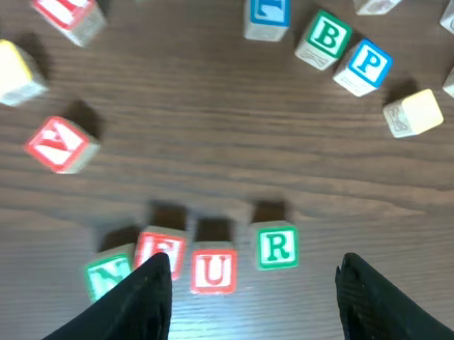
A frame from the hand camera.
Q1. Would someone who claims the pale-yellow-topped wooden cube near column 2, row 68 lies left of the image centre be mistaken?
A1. No.

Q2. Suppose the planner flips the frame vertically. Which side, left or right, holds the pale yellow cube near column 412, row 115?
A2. Right.

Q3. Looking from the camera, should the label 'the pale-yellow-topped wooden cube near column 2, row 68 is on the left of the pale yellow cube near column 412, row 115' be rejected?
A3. No.

